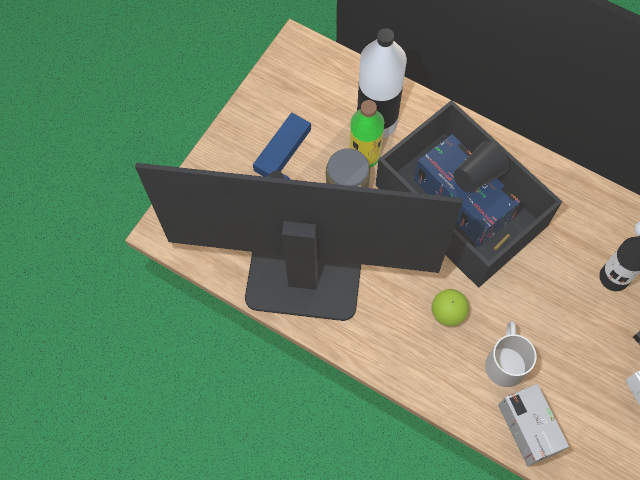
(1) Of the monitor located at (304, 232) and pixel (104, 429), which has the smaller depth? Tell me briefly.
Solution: The monitor located at (304, 232), it seems.
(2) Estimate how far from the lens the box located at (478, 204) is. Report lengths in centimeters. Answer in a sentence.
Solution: The camera is 172 centimeters from the box located at (478, 204).
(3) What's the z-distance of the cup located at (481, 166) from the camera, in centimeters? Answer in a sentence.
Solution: I'd estimate 170 centimeters.
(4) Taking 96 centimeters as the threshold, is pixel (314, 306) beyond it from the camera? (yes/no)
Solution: yes
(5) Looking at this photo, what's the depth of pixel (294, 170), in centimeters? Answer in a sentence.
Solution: The camera is 186 centimeters from pixel (294, 170).
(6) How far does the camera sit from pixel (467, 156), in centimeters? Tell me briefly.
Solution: Depth: 176 centimeters.
